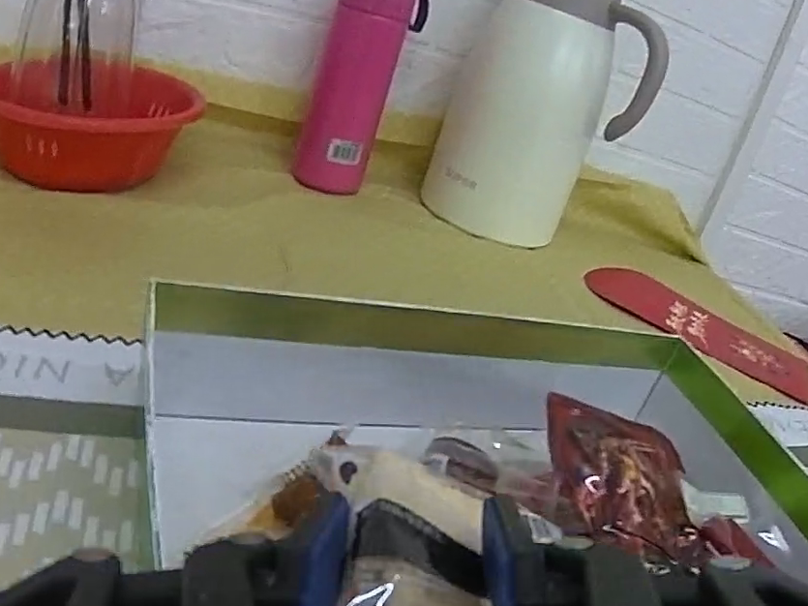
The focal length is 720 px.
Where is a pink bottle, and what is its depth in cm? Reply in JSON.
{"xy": [382, 3], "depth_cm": 52.7}
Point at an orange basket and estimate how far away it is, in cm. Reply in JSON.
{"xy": [54, 152], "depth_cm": 41.8}
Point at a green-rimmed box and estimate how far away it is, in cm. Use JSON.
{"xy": [248, 375], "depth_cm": 29.8}
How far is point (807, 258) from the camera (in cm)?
92.0
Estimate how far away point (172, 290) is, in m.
0.27
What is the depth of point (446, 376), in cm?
33.5
